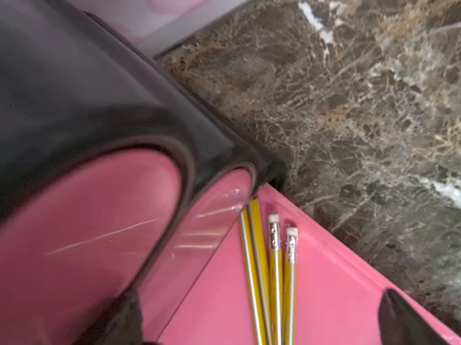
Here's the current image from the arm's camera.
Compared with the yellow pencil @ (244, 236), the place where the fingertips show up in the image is lower.
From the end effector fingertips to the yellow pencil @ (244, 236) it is 4 in.
